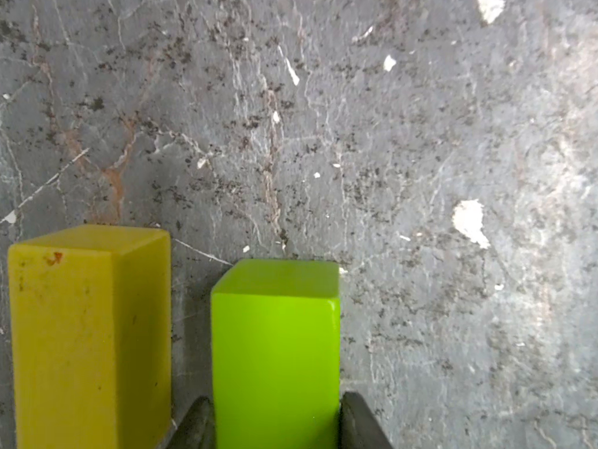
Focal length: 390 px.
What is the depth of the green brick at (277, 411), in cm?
8.6
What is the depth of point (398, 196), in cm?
10.5
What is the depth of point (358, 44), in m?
0.103
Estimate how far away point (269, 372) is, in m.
0.084
